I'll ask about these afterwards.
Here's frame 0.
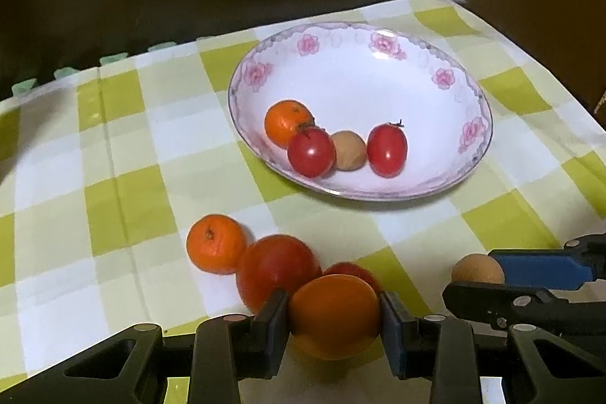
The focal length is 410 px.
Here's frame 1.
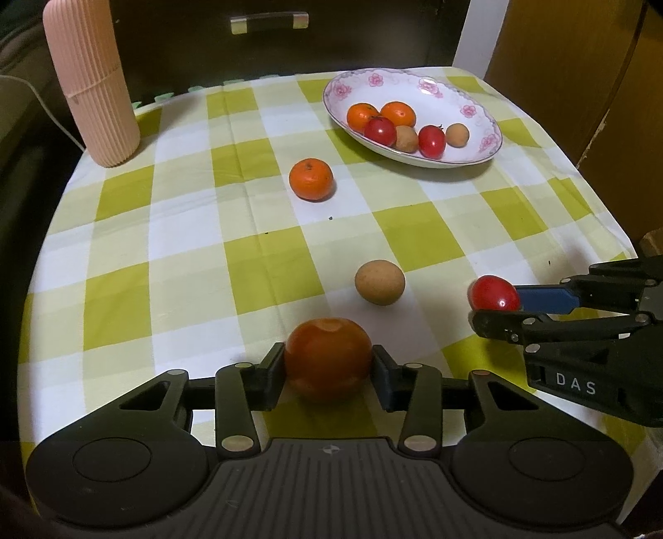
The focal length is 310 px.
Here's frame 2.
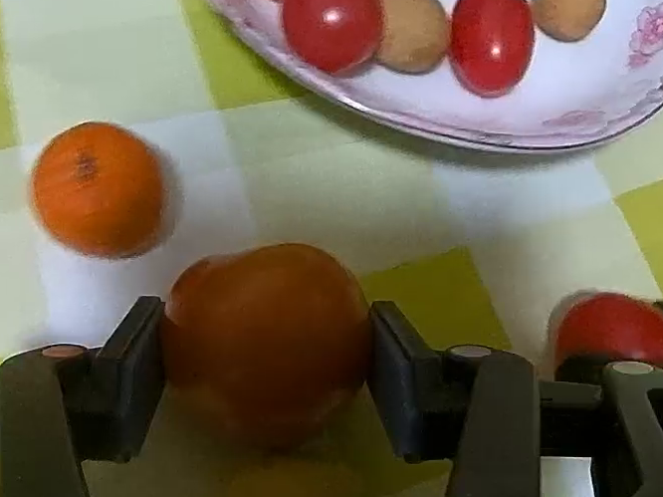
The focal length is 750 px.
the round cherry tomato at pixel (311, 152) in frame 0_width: 0.03 meters
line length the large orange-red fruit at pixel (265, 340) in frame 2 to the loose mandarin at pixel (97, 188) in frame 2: 0.06 meters
